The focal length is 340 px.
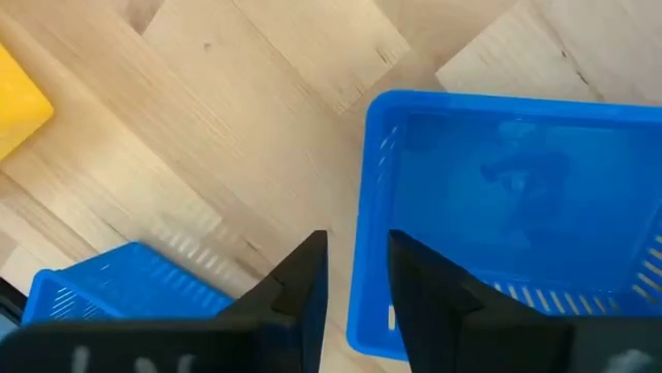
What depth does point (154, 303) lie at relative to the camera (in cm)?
17.7

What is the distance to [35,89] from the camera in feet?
0.593

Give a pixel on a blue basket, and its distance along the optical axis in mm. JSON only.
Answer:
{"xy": [497, 187], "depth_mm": 158}

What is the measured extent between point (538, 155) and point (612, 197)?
41mm

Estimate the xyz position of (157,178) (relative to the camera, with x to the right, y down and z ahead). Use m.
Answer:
(-0.109, -0.004, 0.211)

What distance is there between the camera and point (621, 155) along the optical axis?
14.5cm

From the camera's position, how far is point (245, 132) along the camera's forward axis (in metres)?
0.185

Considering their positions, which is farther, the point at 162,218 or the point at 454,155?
the point at 162,218

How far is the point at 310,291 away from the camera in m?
0.064

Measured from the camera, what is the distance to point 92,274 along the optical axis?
17.2 cm

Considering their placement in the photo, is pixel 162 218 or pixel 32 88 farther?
pixel 162 218

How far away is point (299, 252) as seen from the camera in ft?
0.270

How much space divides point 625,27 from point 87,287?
264mm

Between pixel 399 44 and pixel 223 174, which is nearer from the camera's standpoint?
pixel 399 44

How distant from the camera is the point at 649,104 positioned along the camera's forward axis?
14.3 cm

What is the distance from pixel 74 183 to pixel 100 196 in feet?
0.068

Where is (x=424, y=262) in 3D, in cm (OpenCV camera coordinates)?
(2.2, 1.8, 7.9)

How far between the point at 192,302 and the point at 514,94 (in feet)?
0.653
